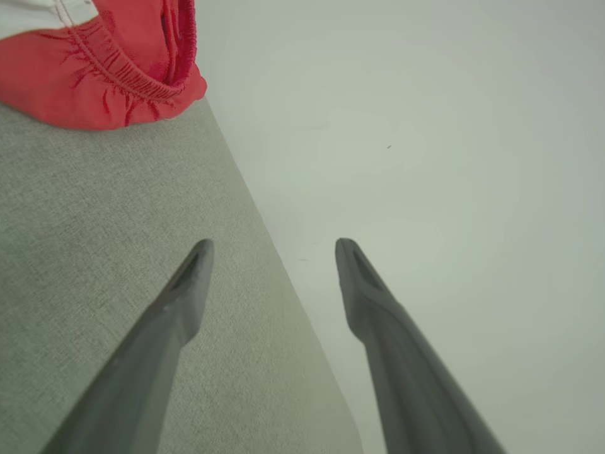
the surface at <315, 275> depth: 0.741 m.
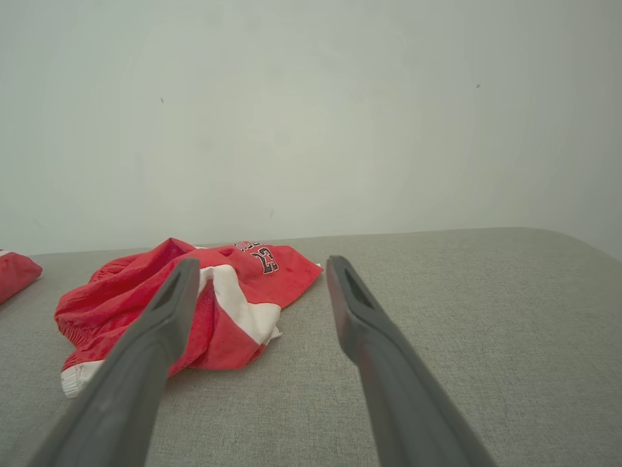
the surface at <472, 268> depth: 0.399 m.
